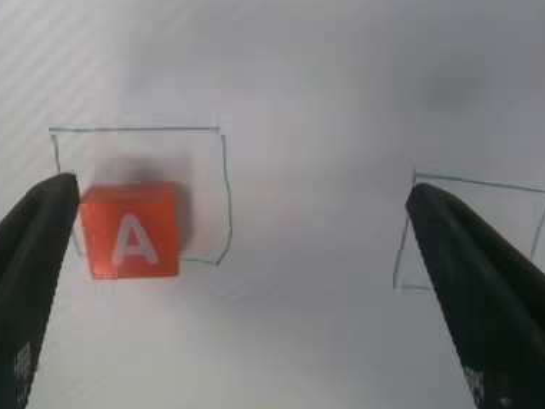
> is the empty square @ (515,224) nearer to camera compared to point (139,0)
No
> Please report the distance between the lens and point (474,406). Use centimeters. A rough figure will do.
21 cm
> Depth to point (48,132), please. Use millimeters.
145 mm
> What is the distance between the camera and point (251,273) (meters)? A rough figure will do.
0.17 m
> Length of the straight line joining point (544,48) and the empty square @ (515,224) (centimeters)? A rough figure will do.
6 cm
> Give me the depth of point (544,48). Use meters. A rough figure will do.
0.16 m
